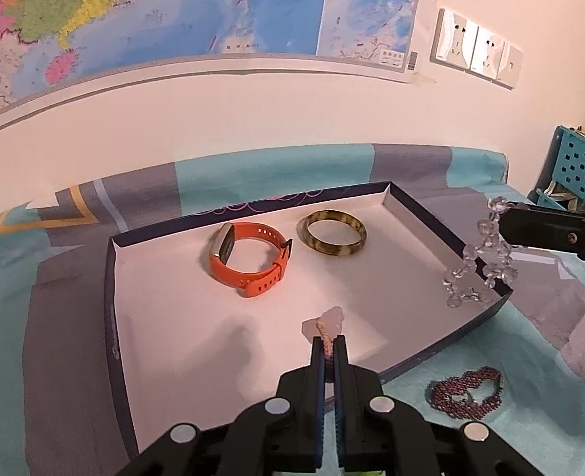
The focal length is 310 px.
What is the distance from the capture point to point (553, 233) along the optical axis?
103mm

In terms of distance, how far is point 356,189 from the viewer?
0.321 metres

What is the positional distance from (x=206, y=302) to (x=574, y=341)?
1.142ft

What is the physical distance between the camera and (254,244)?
0.274 metres

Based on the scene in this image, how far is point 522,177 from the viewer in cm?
64.0

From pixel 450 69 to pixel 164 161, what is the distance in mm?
419

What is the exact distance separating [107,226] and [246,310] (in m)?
0.204

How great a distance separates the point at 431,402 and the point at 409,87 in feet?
1.288

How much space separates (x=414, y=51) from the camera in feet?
1.110

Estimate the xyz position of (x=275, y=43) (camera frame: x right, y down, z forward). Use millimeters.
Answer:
(-24, -210, 280)

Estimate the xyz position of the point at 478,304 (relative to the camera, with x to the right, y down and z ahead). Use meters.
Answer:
(0.167, 0.057, 0.234)

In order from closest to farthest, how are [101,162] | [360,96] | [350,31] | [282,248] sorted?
[282,248], [101,162], [350,31], [360,96]

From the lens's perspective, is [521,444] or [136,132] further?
[136,132]

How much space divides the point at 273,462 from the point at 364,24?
403 mm

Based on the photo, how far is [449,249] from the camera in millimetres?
271

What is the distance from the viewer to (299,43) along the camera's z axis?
289 mm

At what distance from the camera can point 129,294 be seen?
0.217 metres

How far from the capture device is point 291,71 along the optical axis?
0.307 metres

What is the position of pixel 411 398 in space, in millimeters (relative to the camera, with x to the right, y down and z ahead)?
(76, 104, 167)

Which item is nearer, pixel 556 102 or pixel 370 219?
pixel 370 219

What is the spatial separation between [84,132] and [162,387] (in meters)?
0.260

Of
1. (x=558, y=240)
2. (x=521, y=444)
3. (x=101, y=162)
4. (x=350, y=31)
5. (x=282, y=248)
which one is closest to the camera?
(x=558, y=240)

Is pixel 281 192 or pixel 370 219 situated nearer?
pixel 370 219
